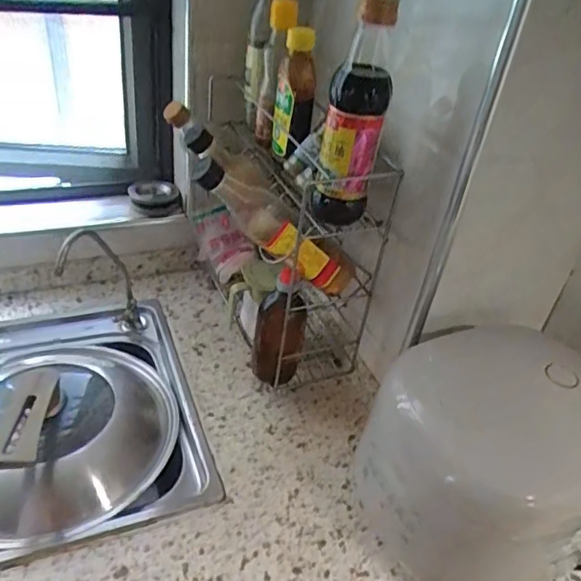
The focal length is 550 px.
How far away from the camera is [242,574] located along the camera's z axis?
599mm

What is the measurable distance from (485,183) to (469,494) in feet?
1.048

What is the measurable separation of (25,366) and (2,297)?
0.601ft

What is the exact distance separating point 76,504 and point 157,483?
93mm

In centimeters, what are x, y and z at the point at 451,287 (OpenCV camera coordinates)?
(19.4, -0.4, 67.2)

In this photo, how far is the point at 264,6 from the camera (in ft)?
2.513

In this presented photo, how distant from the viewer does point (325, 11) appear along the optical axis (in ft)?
2.603

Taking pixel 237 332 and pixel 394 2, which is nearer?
pixel 394 2

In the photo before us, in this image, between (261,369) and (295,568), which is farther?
(261,369)

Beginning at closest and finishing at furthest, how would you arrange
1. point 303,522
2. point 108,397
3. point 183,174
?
point 303,522 → point 108,397 → point 183,174

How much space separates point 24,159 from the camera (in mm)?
989

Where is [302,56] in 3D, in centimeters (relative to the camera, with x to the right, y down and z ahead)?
(1.5, -28.6, 67.8)

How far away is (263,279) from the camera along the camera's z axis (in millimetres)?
757

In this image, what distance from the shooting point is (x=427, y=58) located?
691 millimetres

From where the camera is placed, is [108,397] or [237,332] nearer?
[108,397]

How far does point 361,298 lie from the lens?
28.95 inches

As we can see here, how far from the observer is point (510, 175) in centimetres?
59.2

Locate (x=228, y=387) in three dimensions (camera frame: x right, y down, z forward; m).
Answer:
(-0.090, 0.141, 0.805)

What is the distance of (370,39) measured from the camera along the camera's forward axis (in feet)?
1.814

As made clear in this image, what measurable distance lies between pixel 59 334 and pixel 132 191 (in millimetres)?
276

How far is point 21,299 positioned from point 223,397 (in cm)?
39.3

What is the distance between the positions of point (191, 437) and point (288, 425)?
0.133 meters

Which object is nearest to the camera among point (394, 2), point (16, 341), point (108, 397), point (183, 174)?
point (394, 2)
